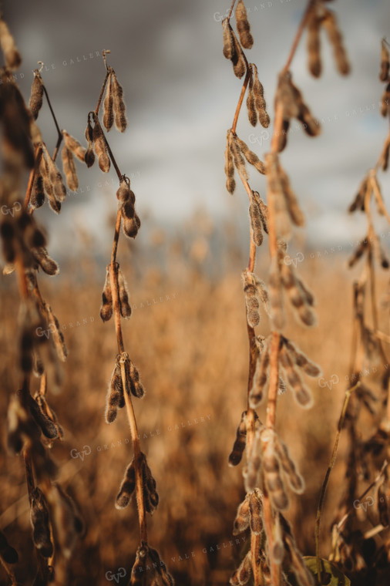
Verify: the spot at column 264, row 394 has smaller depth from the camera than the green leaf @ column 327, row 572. Yes.
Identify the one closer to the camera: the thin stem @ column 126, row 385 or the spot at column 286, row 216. spot at column 286, row 216
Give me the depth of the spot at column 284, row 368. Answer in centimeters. 37.3
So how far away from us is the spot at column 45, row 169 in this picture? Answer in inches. 17.5
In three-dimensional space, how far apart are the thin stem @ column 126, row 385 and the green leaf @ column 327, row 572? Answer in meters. 0.212
